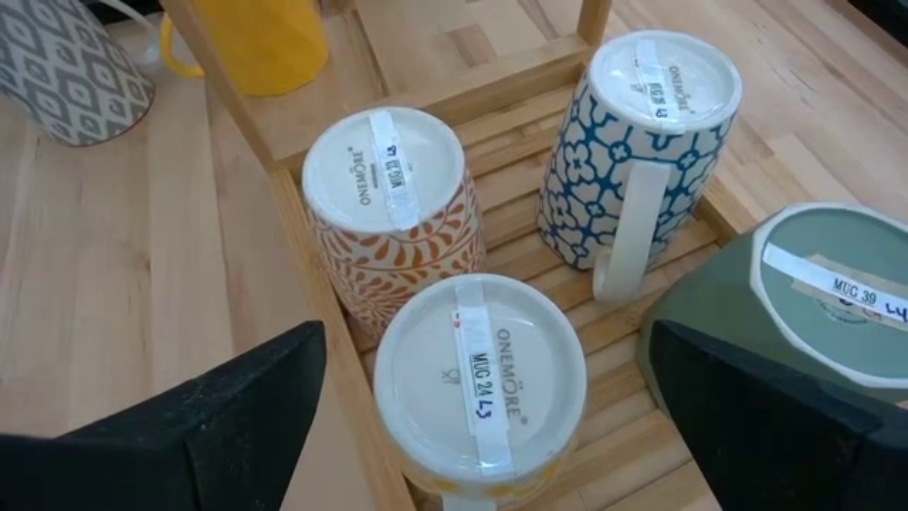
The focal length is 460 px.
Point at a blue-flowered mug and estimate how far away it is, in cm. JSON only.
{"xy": [646, 128], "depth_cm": 18.6}
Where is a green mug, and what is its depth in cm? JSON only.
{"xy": [822, 320], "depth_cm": 15.3}
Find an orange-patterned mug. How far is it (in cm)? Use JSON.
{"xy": [386, 185], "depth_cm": 17.7}
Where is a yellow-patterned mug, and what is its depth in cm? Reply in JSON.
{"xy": [480, 372], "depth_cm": 13.8}
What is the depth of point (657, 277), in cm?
26.7
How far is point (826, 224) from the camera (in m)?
0.169
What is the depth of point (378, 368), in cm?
13.9
